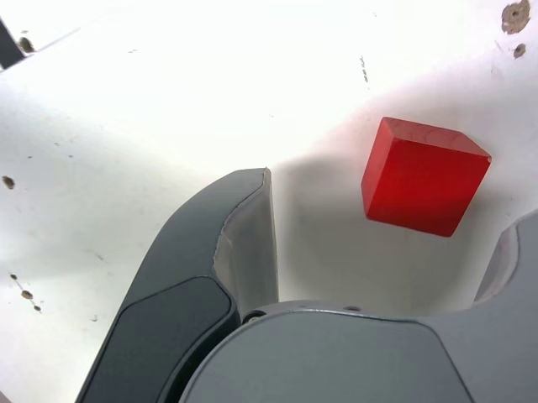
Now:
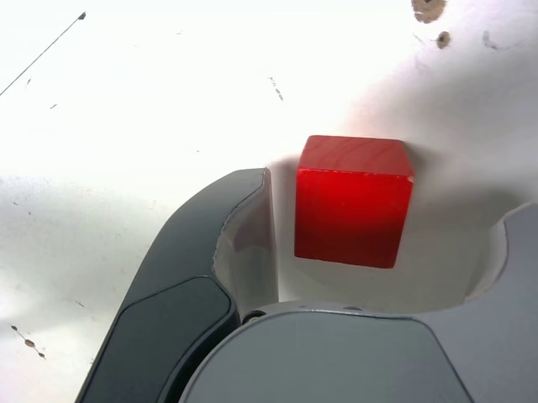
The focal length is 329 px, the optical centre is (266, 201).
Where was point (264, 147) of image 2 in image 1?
[337, 121]
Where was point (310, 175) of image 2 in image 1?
[404, 144]
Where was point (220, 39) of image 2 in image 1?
[324, 15]
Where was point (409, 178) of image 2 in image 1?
[488, 159]
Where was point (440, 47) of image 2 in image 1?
[515, 56]
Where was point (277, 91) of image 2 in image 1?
[364, 71]
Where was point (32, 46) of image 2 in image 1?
out of view
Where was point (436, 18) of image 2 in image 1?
[518, 31]
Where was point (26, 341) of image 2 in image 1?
[23, 292]
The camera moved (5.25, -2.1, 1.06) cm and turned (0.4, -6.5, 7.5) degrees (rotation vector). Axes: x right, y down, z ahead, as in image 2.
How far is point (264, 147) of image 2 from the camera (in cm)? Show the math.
Same point in image 1: (337, 121)
Lens distortion: small
With the camera's turn undone = (337, 121) rotated by (-0.4, 6.5, -7.5) degrees = (366, 110)
Parallax in x = 366 - 264 = 102 px
Pixels from centre = 366 - 266 = 100 px
Depth = (focal length * move right - pixels from centre * move ahead) / parallax = (329 * 5.25 - 100 * 1.06) / 102 = (1727.25 - 106) / 102 = 1621.25 / 102 = 15.9 cm
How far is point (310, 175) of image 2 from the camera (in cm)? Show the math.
Same point in image 1: (404, 144)
Lens distortion: small
With the camera's turn undone = (404, 144) rotated by (-0.4, 6.5, -7.5) degrees = (441, 122)
Parallax in x = 441 - 310 = 131 px
Pixels from centre = 441 - 266 = 175 px
Depth = (focal length * move right - pixels from centre * move ahead) / parallax = (329 * 5.25 - 175 * 1.06) / 131 = (1727.25 - 185.5) / 131 = 1541.75 / 131 = 11.8 cm
